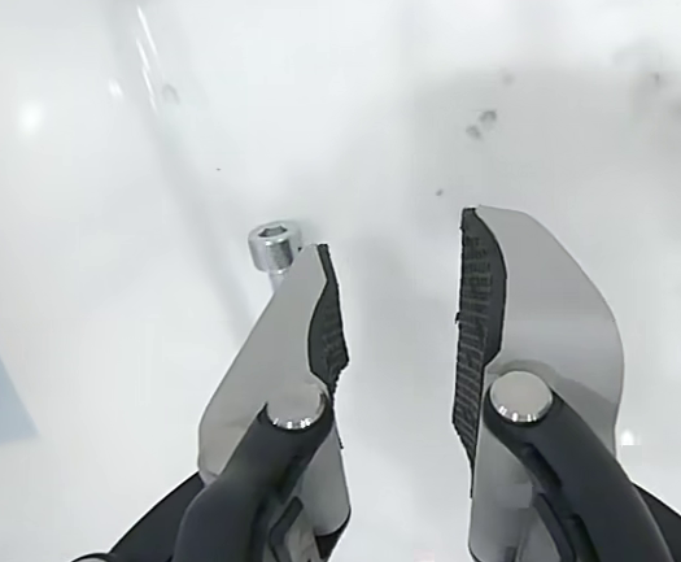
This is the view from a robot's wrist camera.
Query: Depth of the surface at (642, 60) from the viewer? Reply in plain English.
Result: Around 11.6 cm.
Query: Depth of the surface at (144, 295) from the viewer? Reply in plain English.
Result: Around 17.5 cm.
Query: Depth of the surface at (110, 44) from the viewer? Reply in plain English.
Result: Around 15.1 cm.
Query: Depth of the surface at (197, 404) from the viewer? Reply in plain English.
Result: Around 18.4 cm.
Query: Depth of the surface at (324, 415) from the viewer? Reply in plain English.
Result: Around 8.0 cm.
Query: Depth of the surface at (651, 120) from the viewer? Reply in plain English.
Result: Around 12.0 cm.
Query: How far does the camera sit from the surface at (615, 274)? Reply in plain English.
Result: 13.4 cm from the camera.
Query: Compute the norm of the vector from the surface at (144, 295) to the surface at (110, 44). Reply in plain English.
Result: Just about 6.2 cm.
